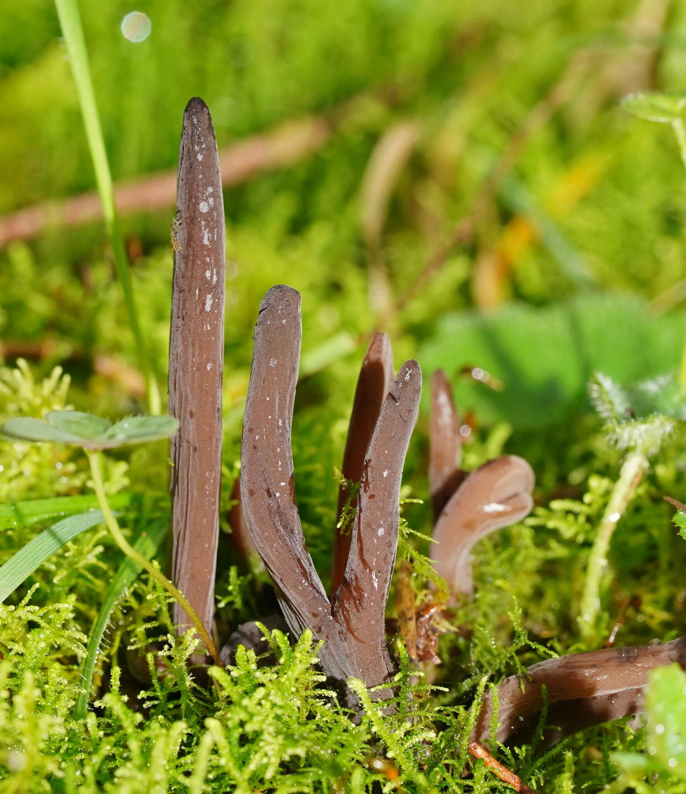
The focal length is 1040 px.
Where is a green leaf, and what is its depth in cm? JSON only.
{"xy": [110, 602], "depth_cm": 11.1}
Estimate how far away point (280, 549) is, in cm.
10.0
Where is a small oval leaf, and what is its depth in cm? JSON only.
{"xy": [138, 430], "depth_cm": 9.3}
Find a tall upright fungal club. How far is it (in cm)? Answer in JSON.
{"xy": [197, 364], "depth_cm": 10.2}
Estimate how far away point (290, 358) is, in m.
0.098
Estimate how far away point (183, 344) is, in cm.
10.2
